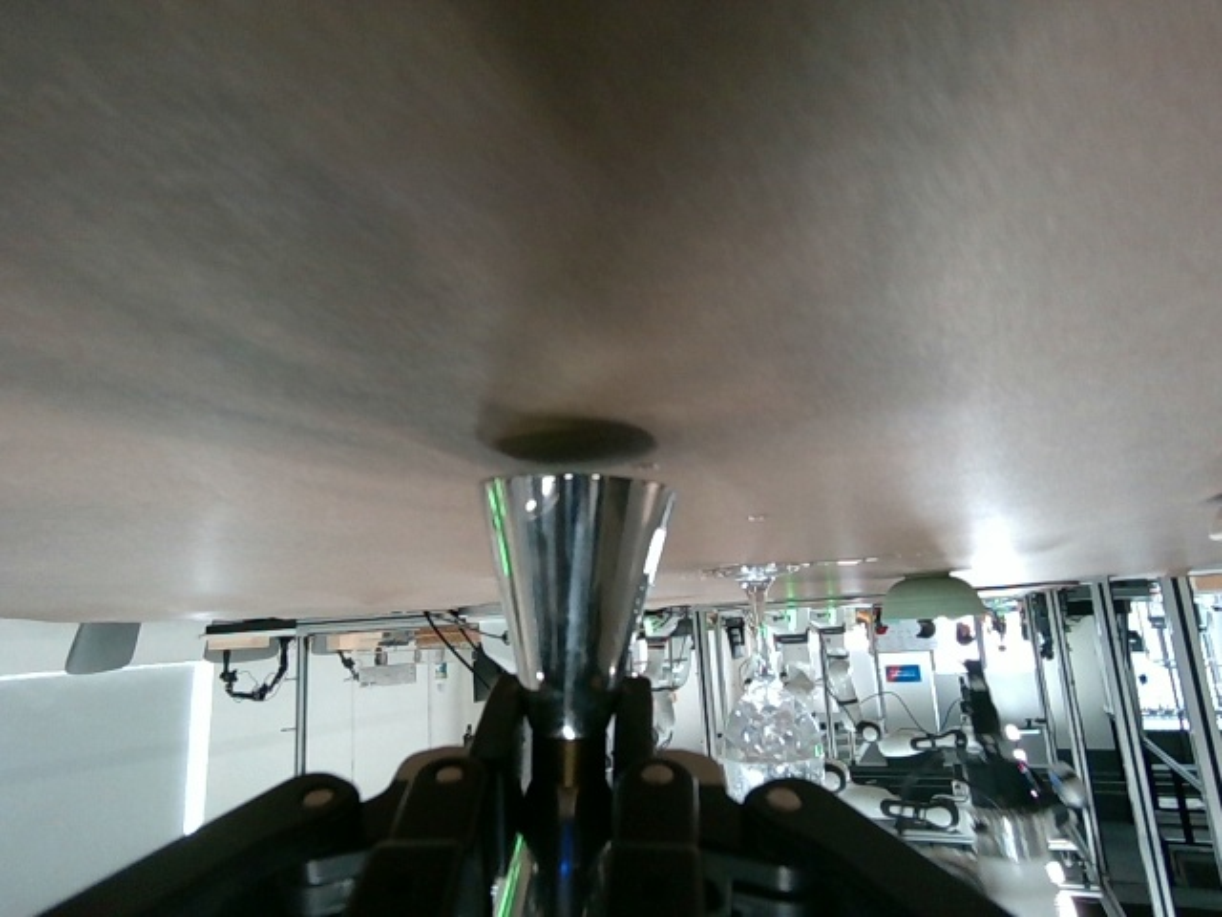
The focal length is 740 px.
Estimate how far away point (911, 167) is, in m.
0.063
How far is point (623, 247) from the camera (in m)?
0.074
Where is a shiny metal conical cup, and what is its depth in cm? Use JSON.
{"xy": [579, 539], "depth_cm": 13.1}
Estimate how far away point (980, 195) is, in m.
0.068
